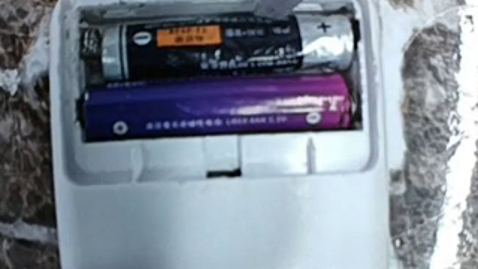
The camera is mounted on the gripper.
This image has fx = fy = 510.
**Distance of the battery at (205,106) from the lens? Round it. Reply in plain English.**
Depth: 3 inches.

